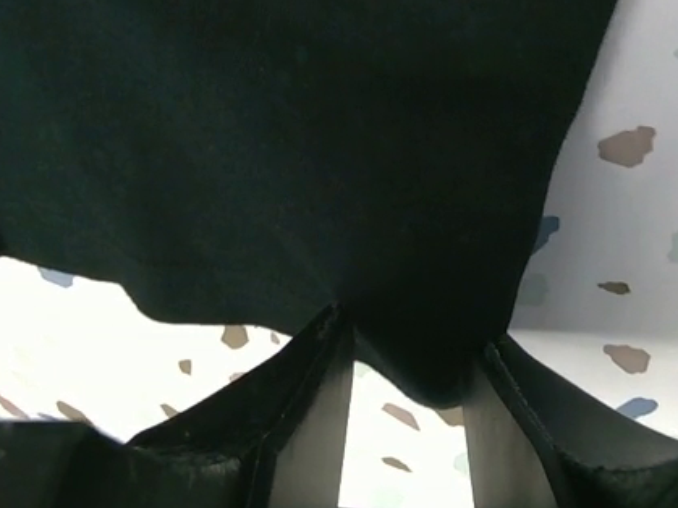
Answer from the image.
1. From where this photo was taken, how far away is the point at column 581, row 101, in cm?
10.4
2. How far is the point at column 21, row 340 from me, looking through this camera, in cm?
25.0
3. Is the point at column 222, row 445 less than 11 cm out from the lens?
yes
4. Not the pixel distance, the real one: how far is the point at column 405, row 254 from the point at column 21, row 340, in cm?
17.7
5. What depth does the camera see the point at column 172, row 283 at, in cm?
17.8
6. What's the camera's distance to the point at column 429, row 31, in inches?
4.1
